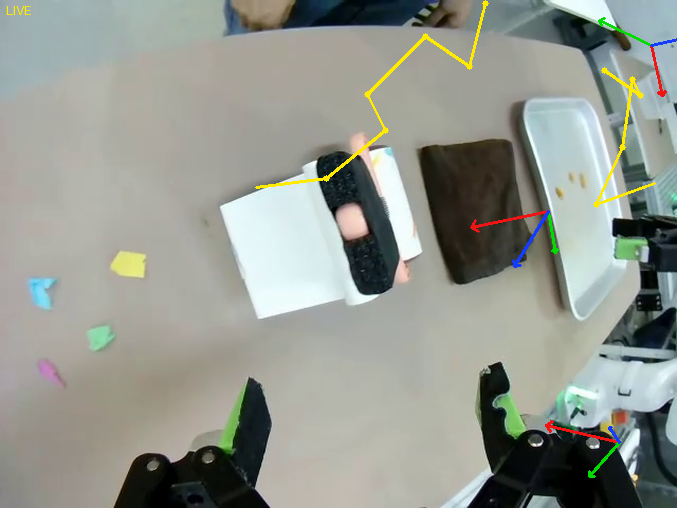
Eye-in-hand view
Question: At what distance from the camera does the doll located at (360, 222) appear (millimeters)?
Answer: 203

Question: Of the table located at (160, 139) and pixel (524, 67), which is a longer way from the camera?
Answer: pixel (524, 67)

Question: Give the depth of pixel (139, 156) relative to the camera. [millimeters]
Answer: 283

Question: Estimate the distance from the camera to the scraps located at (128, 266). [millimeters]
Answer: 277

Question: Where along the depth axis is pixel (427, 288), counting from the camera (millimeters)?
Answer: 412

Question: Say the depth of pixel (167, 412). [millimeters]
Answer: 285

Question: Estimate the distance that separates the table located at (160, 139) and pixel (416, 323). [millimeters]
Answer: 311

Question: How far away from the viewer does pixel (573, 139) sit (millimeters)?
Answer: 596

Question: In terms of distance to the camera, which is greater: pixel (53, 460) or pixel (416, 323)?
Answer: pixel (416, 323)

